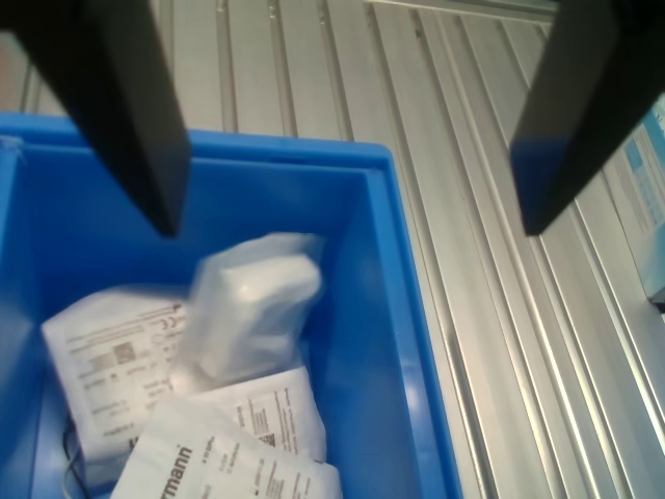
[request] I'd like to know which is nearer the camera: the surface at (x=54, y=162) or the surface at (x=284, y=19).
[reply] the surface at (x=54, y=162)
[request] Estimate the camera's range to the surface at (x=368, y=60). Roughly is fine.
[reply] about 0.49 m
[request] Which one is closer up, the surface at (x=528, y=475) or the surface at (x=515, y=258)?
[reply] the surface at (x=528, y=475)
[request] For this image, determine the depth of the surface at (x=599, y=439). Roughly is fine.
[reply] about 0.36 m
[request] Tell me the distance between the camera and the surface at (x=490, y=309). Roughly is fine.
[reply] about 0.39 m
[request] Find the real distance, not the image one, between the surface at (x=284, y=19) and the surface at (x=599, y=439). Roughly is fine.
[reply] about 0.36 m
